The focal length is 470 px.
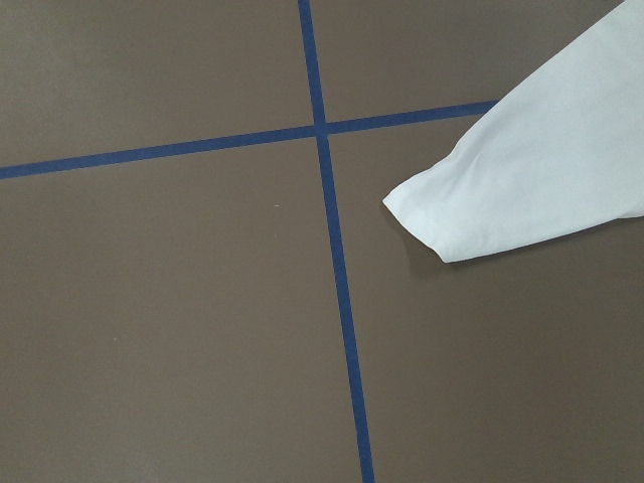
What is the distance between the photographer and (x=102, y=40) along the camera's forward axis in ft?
1.324

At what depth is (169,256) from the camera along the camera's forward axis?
393 mm

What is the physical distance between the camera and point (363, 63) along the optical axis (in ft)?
1.313

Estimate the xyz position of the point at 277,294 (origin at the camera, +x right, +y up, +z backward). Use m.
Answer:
(-0.038, -0.042, -0.391)

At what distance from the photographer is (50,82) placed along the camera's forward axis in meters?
0.402

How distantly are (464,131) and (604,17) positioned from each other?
0.514ft

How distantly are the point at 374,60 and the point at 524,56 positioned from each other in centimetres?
12.8

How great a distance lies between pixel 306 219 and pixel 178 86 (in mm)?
159

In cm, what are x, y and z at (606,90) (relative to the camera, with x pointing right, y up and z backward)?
(24.0, 13.1, -39.5)

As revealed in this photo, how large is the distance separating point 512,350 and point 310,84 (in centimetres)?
28.0

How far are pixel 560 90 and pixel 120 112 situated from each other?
0.375m

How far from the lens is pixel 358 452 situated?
38.3cm

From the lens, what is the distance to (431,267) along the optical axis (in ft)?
1.281

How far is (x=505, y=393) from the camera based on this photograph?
1.260ft

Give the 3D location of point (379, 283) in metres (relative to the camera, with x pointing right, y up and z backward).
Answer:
(0.048, -0.033, -0.390)

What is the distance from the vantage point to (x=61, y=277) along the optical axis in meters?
0.393

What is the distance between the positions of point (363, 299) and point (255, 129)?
171 mm

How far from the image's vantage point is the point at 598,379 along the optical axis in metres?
0.383
